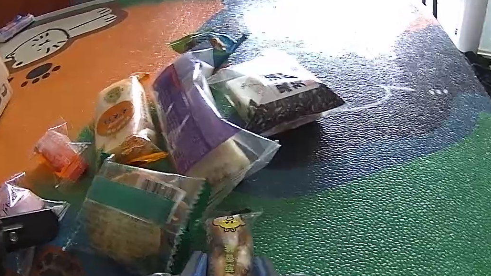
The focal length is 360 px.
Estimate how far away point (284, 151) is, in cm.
22.1
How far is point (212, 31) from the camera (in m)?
0.35
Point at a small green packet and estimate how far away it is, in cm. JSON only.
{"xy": [136, 214], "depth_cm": 17.3}
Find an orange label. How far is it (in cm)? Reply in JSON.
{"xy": [115, 117], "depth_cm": 23.0}
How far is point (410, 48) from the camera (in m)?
0.28
